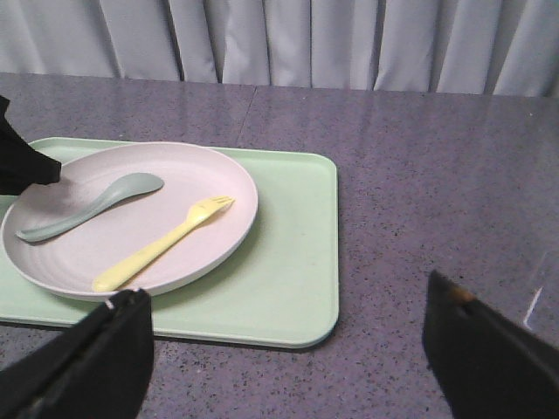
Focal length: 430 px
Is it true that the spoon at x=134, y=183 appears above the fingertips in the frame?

yes

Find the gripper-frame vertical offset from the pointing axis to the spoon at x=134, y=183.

down by 7.1cm

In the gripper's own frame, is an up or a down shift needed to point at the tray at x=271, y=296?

down

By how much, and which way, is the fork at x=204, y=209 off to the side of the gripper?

left by 7.6cm

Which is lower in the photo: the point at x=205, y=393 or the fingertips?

the point at x=205, y=393

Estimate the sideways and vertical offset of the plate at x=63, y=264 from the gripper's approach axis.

left by 18.9cm, down by 11.3cm

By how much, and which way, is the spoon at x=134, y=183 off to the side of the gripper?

left by 15.3cm

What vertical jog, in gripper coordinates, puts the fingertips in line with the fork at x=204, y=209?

down by 8.6cm

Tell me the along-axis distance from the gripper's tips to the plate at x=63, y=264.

23.2cm

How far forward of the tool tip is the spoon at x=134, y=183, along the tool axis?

32.8cm

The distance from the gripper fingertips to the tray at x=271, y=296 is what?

24.0cm

